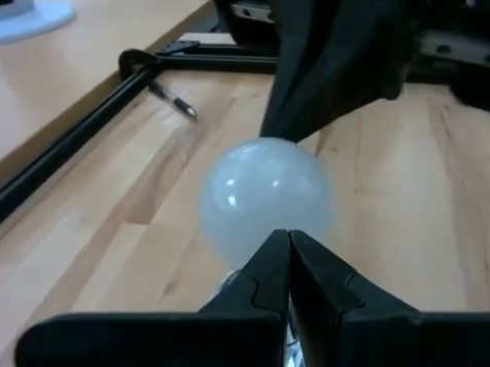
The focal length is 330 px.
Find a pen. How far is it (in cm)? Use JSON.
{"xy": [156, 88], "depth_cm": 50.9}
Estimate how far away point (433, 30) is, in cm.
15.2
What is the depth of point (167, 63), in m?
0.56
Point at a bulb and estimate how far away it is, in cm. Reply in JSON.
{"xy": [267, 194], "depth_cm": 11.8}
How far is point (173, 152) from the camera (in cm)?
39.1
